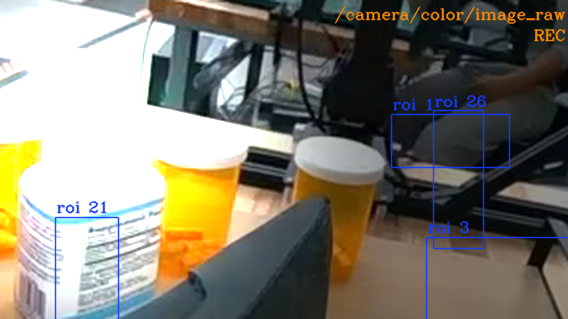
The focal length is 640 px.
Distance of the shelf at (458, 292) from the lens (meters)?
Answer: 0.348 meters
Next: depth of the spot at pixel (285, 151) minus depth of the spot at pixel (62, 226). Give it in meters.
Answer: 0.587 meters
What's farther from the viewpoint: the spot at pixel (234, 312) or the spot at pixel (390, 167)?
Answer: The spot at pixel (390, 167)
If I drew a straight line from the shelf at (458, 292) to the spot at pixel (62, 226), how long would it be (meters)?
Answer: 0.202 meters
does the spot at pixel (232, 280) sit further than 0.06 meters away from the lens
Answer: Yep
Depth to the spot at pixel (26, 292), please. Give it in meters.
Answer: 0.283 meters
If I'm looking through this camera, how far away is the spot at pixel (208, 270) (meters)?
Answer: 0.080 meters
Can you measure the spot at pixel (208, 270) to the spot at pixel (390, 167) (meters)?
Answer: 0.710 meters
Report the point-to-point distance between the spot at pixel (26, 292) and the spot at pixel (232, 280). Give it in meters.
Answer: 0.230 meters
